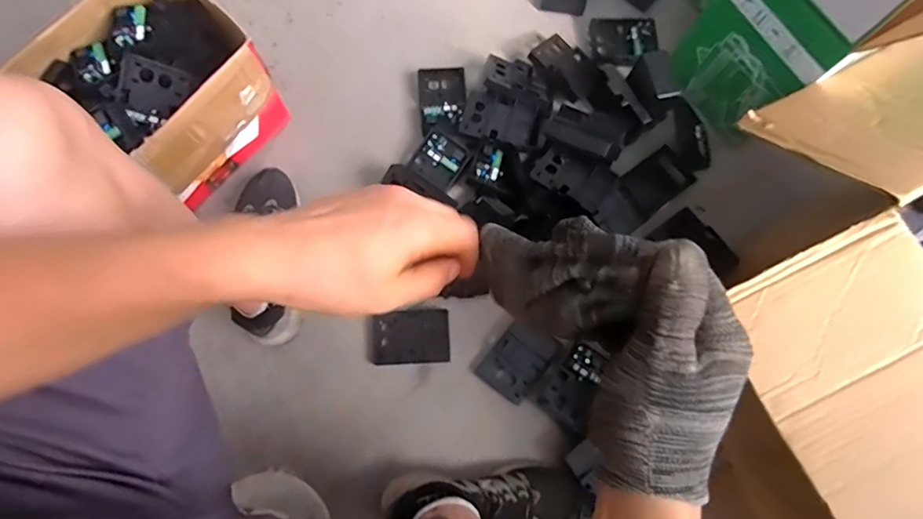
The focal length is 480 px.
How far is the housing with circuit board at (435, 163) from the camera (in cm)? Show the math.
Edges: (457, 136), (426, 181)
Real span ≈ 9.3 cm
Span in the image = √((457 - 426)² + (181 - 136)²) = 55 px
Depth = focal length · real span / span in the image = 480 · 9.3 / 55 = 81.2 cm
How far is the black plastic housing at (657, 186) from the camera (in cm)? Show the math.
Edges: (627, 196), (677, 156)
Real span ≈ 11.7 cm
Span in the image = √((677 - 627)² + (196 - 156)²) = 64 px
Depth = focal length · real span / span in the image = 480 · 11.7 / 64 = 87.8 cm
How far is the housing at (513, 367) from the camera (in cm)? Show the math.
Edges: (555, 338), (506, 399)
Real span ≈ 12.9 cm
Span in the image = √((555 - 506)² + (399 - 338)²) = 78 px
Depth = focal length · real span / span in the image = 480 · 12.9 / 78 = 79.4 cm
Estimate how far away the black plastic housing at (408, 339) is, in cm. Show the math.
Edges: (365, 336), (449, 336)
Real span ≈ 13.7 cm
Span in the image = 449 - 365 = 84 px
Depth = focal length · real span / span in the image = 480 · 13.7 / 84 = 78.3 cm
